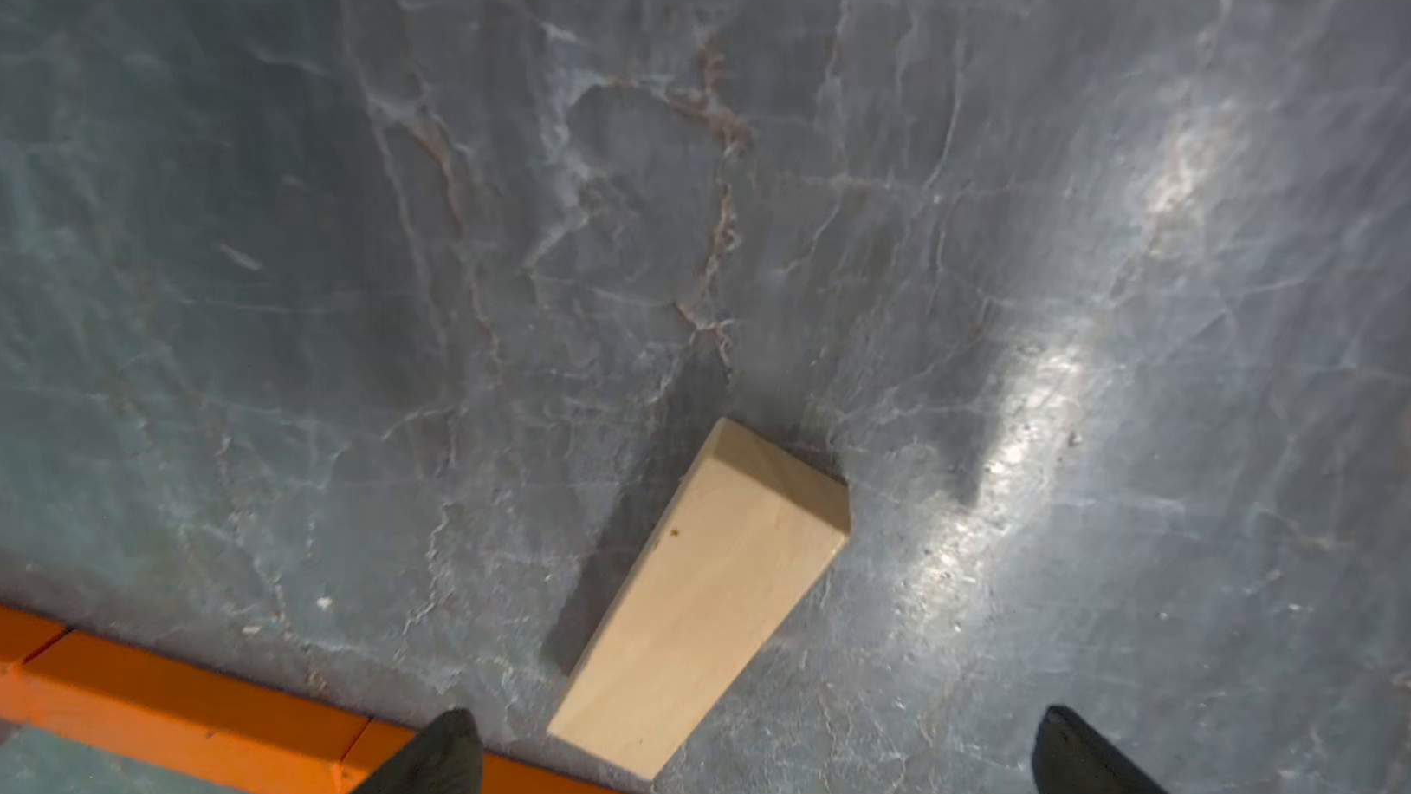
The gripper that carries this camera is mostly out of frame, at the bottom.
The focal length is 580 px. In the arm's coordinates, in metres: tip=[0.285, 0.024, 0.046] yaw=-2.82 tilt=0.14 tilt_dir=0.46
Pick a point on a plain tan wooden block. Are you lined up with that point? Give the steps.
Plain tan wooden block: at (754, 528)
Going straight down, the gripper lands at: (781, 629)
Error right in the image ≈ -0.006 m
Error up in the image ≈ 0.024 m
Image right, in the arm's axes = (cos(yaw), sin(yaw)) = (cos(-2.82), sin(-2.82)) = (-0.949, -0.316)
Image up, in the arm's axes = (-sin(yaw), cos(yaw)) = (0.316, -0.949)
Move = error right × image right + error up × image up = -0.006 × (-0.949, -0.316) + 0.024 × (0.316, -0.949) = (0.013, -0.021) m
Goal = tip + move = (0.285, 0.024) + (0.013, -0.021) = (0.298, 0.003) m
Length of the move = √(0.013² + (-0.021)²) = 0.025 m
Lined up (within 0.02 m)? 0.025 ≥ 0.02, so no
